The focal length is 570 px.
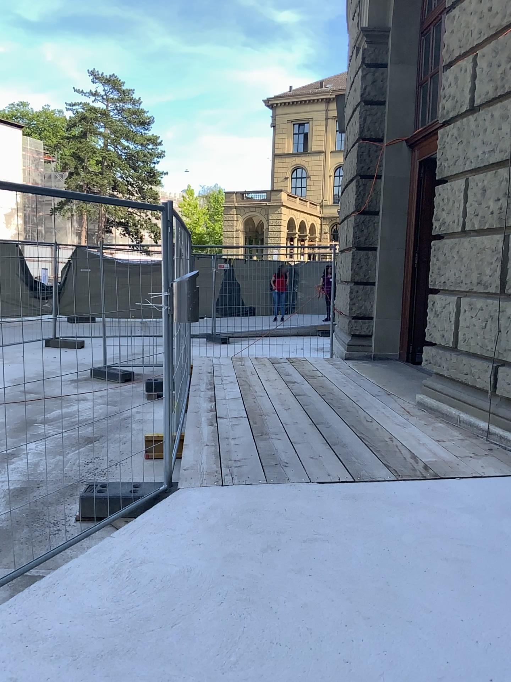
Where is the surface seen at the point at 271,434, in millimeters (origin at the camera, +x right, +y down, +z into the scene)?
(137, 809, 4551)

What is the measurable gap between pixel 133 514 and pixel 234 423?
158 centimetres

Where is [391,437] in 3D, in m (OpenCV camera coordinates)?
(1.08, 0.81, 4.46)

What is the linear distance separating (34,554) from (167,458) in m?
0.92

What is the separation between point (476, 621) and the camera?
226 centimetres

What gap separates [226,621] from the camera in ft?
7.42

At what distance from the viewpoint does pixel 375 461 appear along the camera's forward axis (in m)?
3.98

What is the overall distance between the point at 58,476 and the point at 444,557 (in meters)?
2.82

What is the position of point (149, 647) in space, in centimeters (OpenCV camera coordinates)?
(-39, 117, 212)

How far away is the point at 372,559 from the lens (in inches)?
106

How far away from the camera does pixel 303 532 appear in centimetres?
293

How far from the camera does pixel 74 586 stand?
8.21 feet

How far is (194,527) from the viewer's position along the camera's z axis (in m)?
2.98

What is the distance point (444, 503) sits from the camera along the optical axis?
129 inches

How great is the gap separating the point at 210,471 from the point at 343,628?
1743 mm

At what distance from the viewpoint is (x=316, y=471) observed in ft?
12.4
